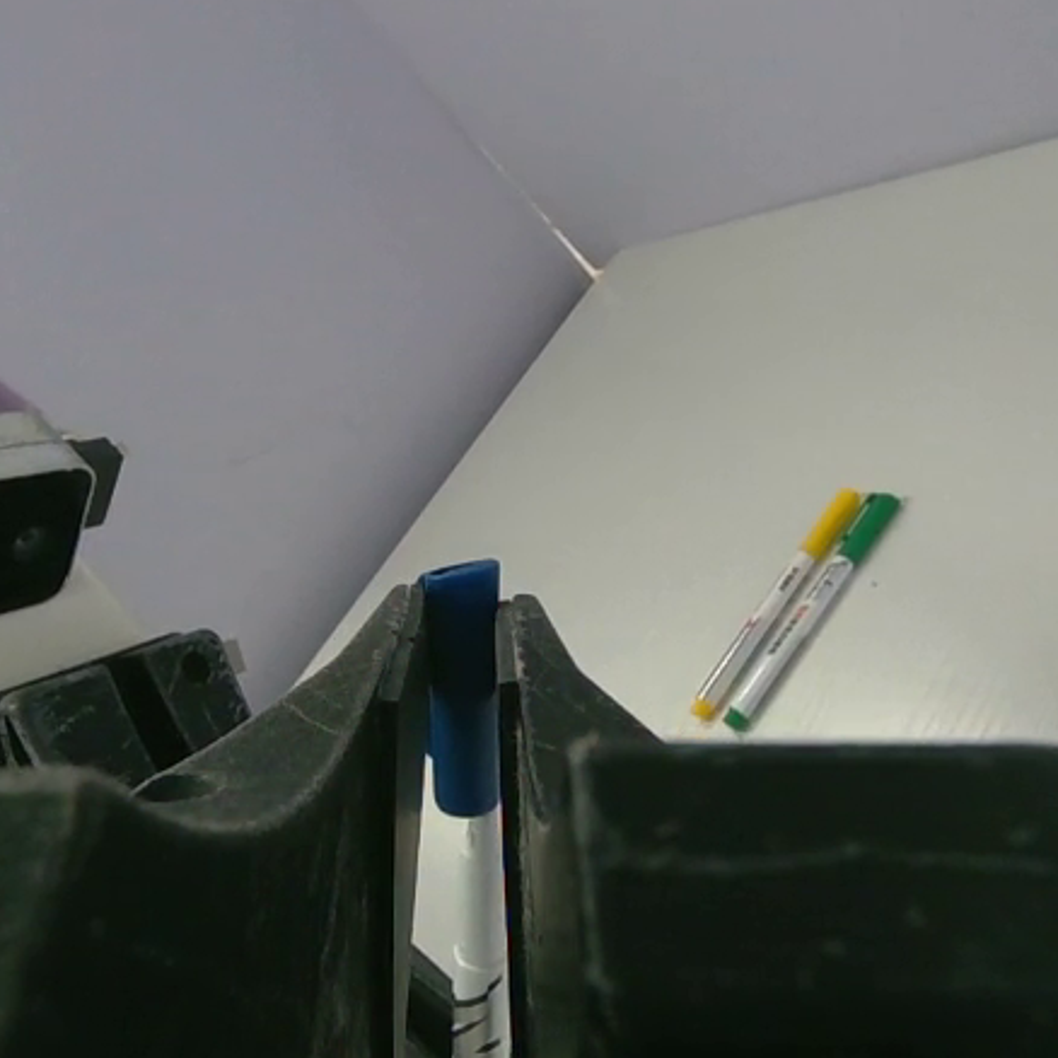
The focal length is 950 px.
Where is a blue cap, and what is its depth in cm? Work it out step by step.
Pixel: (457, 593)
Edge pixels: (460, 566), (460, 817)
Size in pixels = 817 - 566 = 251 px
Actual size ≈ 4.1 cm
Depth = focal length × actual size / size in pixels = 950 × 4.1 / 251 = 15.5 cm
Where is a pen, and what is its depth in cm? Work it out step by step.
Pixel: (834, 520)
Edge pixels: (696, 716), (855, 491)
Size in pixels = √((855 - 696)² + (716 - 491)²) = 276 px
Actual size ≈ 14.1 cm
Depth = focal length × actual size / size in pixels = 950 × 14.1 / 276 = 48.5 cm
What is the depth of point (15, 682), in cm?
21.1
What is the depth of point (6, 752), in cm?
19.4
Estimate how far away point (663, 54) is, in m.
0.71
